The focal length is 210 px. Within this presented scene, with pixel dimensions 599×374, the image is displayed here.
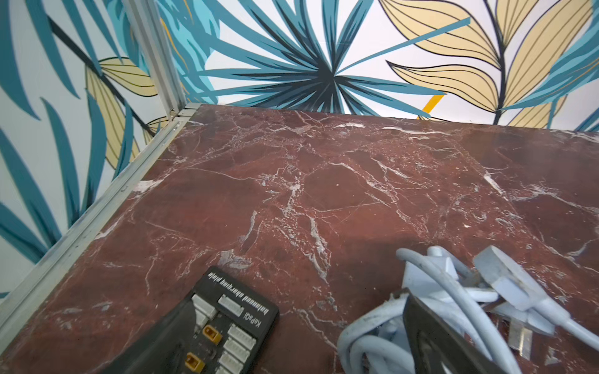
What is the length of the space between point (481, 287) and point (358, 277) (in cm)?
8.7

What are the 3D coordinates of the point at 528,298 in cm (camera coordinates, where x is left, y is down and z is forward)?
(-14.4, 6.6, 13.1)

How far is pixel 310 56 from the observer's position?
37.8 cm

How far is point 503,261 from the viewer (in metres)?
0.14

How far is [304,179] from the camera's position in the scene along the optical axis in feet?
0.91

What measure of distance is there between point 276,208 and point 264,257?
0.189ft

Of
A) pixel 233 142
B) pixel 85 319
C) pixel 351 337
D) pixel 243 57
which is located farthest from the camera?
pixel 243 57

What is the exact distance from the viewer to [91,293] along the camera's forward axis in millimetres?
174

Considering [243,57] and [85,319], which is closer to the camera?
[85,319]

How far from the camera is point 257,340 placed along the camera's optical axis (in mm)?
143

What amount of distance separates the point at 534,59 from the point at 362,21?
311 millimetres

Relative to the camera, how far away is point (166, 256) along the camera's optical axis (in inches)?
7.75

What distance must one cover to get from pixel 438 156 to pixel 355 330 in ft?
0.99

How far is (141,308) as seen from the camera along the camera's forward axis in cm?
16.7

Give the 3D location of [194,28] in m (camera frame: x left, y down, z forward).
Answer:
(0.179, -0.254, 0.359)

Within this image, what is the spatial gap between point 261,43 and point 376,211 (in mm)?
329

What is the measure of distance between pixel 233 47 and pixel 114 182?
11.10 inches

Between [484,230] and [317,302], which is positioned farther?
[484,230]

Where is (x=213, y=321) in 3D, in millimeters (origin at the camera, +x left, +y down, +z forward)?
(61, 90, 149)

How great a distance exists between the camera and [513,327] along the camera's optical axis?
164 mm

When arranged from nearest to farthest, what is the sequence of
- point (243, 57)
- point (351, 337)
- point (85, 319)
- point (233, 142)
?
point (351, 337) → point (85, 319) → point (233, 142) → point (243, 57)

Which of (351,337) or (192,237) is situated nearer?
(351,337)

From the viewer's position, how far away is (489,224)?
24.1 centimetres
